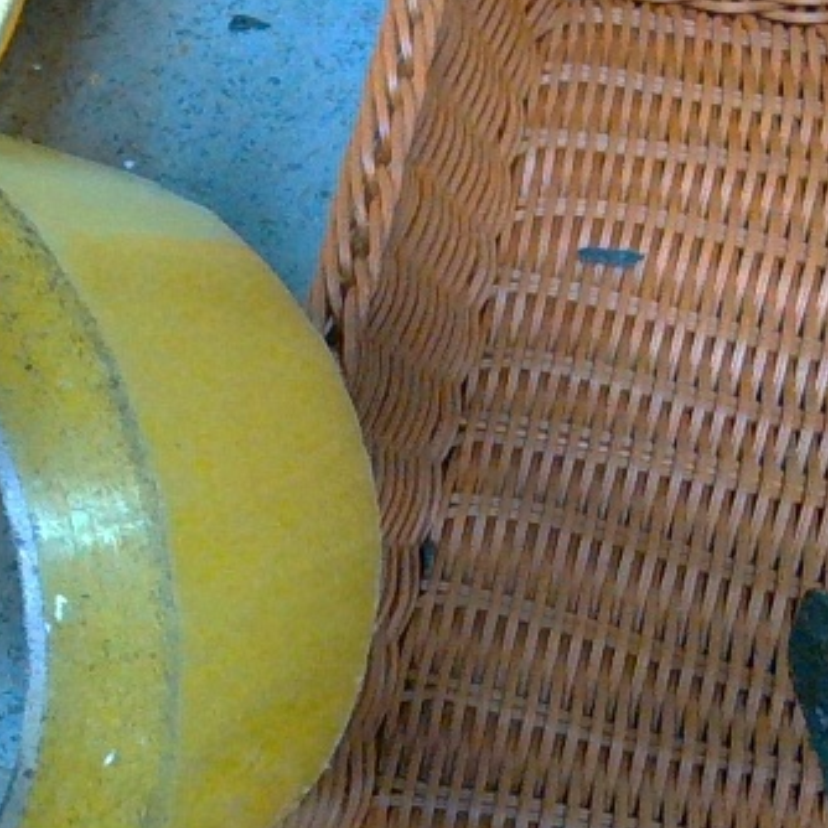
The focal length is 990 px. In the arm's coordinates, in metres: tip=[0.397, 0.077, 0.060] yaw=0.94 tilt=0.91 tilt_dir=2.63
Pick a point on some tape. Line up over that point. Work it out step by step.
Tape: pixel (182, 430)
Spot straight below the gripper: (364, 630)
Offset right in the picture ≈ -0.015 m
Offset up in the picture ≈ 0.014 m
Picture right, in the arm's axes = (cos(yaw), sin(yaw)) = (cos(0.94), sin(0.94)) = (0.590, 0.808)
Picture up, in the arm's axes = (-sin(yaw), cos(yaw)) = (-0.808, 0.590)
Move = offset right × picture right + offset up × picture up = -0.015 × (0.590, 0.808) + 0.014 × (-0.808, 0.590) = (-0.020, -0.004) m
Target = tip + move = (0.397, 0.077) + (-0.020, -0.004) = (0.377, 0.073) m
Length of the move = √((-0.020)² + (-0.004)²) = 0.02040 m
Lined up before the move (within 0.02 m)? 0.02040 ≥ 0.02, so no
